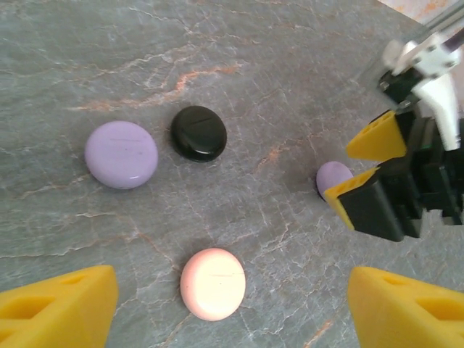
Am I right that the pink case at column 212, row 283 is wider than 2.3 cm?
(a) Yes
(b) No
(a) Yes
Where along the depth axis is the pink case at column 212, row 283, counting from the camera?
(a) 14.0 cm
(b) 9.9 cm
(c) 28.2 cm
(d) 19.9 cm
(d) 19.9 cm
